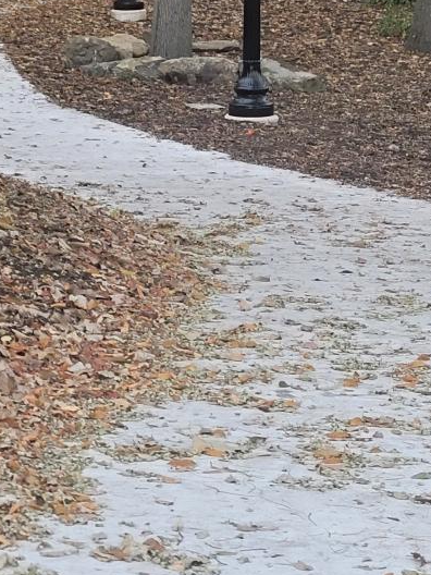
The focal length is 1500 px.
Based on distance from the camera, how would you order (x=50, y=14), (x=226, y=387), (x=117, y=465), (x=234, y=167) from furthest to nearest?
(x=50, y=14), (x=234, y=167), (x=226, y=387), (x=117, y=465)

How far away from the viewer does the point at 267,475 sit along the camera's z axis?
17.9ft

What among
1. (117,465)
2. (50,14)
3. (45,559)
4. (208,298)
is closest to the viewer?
(45,559)

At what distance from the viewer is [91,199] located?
9.89m

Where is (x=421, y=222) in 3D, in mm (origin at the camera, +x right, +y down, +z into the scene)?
(1396, -439, 10127)

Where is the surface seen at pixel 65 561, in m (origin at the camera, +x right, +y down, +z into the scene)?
(-0.45, 0.82, 4.53)

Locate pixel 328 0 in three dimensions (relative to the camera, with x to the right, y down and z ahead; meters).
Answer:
(1.59, -4.03, 20.92)

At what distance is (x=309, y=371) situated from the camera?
6757mm

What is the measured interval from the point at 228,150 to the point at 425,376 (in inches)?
225

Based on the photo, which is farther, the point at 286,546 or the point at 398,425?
the point at 398,425

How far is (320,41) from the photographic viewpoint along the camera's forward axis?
1768cm

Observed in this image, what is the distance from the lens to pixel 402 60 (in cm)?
1687

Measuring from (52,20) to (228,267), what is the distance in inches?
407

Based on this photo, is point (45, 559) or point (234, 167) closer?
point (45, 559)

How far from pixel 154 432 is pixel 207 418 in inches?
11.9

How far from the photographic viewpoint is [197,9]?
63.8 ft

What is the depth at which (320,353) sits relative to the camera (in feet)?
23.1

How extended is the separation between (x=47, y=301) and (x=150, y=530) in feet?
8.13

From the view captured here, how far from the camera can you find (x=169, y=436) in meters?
5.81

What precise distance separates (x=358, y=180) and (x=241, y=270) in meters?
3.16

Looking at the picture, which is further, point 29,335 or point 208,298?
point 208,298

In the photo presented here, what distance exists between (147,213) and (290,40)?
837cm

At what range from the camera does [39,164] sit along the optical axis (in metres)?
10.9
